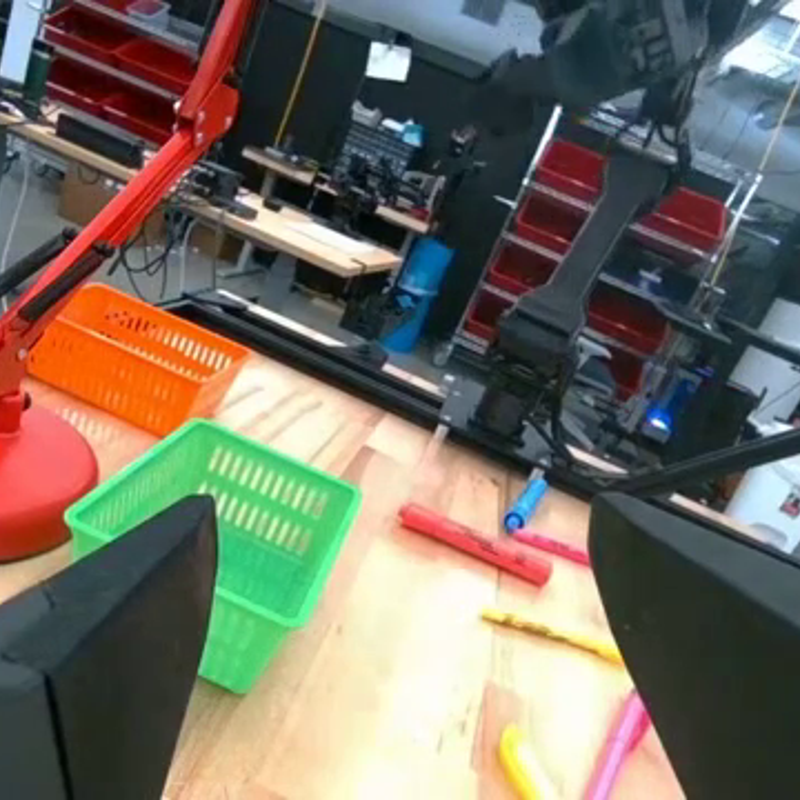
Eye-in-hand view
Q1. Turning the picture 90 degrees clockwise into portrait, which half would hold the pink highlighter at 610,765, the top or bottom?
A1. Bottom.

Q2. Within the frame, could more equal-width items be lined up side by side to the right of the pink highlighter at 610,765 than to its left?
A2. No.

